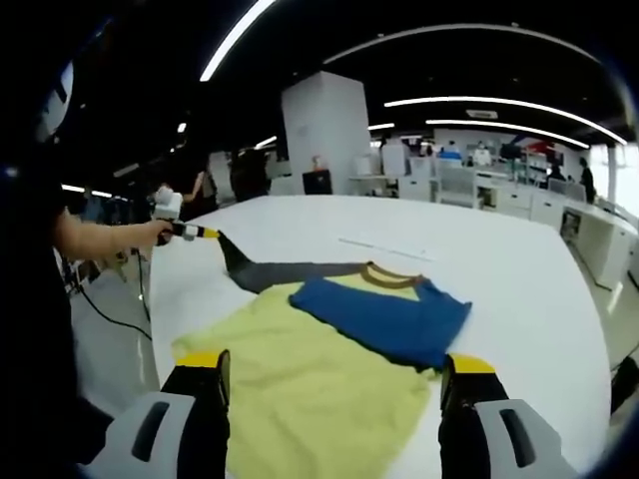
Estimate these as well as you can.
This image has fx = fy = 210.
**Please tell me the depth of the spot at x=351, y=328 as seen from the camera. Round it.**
~30 centimeters

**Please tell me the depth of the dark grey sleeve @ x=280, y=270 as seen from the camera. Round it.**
~50 centimeters

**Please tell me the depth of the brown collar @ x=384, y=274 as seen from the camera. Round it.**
~43 centimeters

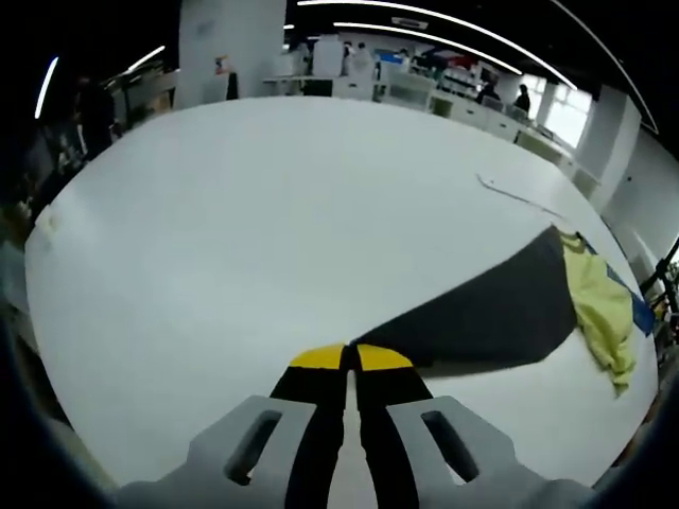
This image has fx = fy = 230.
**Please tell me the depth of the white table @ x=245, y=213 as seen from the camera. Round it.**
~26 centimeters

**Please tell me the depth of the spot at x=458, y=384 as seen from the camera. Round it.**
~14 centimeters

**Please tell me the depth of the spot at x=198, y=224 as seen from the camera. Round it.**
~24 centimeters

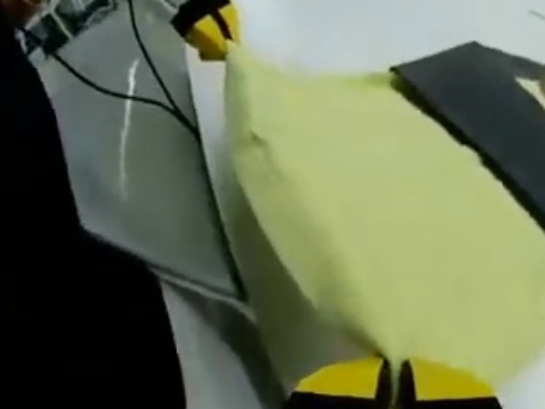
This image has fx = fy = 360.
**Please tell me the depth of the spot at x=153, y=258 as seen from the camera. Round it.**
~25 centimeters

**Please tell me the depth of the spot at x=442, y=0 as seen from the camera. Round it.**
~51 centimeters

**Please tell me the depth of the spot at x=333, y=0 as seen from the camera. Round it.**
~60 centimeters

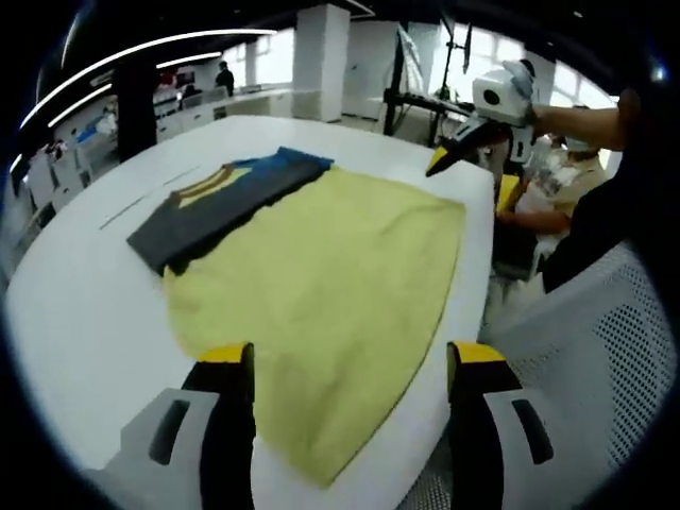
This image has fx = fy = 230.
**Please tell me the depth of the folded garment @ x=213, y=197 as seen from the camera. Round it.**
~29 centimeters

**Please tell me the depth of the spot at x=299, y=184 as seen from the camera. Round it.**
~33 centimeters

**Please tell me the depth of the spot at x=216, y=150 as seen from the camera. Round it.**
~47 centimeters

